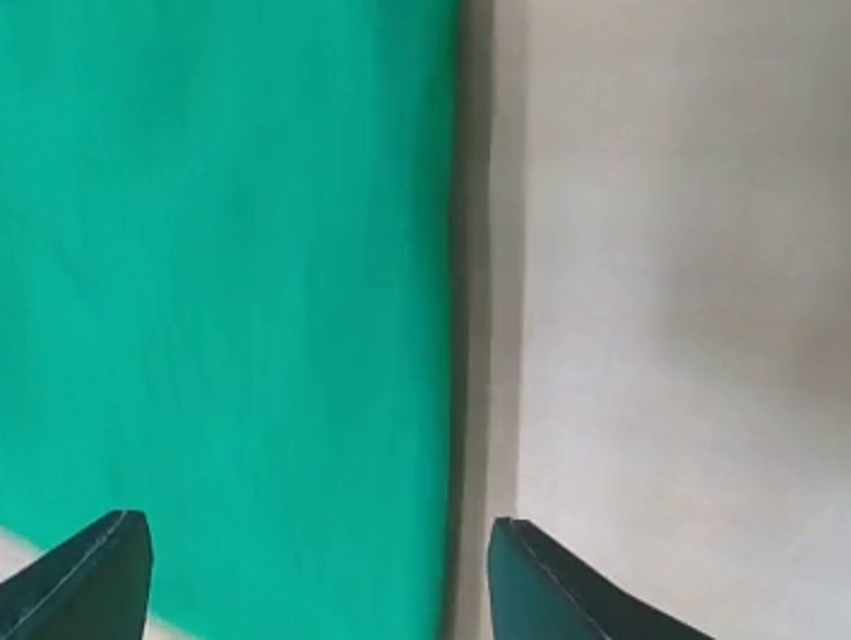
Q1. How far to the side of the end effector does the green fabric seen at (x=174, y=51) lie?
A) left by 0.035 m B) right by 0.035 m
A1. A

